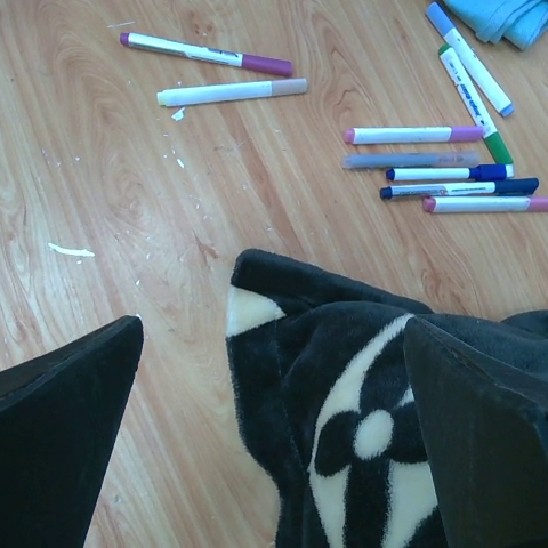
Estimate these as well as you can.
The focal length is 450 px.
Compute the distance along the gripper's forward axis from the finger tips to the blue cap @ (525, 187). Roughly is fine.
Something like 22 cm.
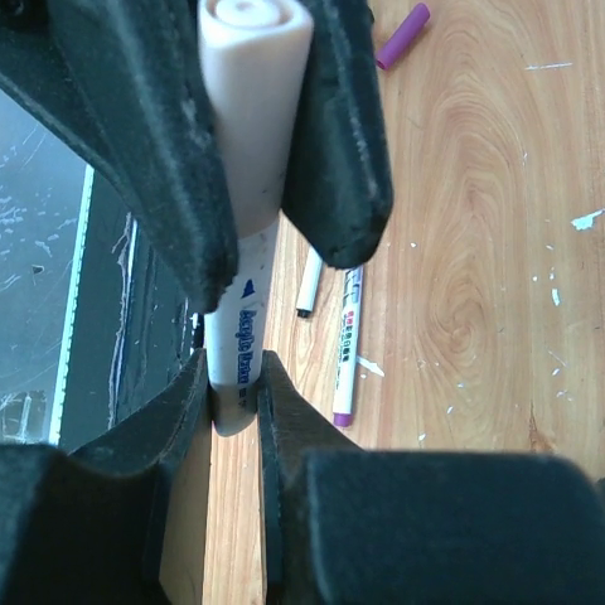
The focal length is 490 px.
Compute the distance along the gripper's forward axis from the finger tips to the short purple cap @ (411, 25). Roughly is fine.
Something like 24 cm.
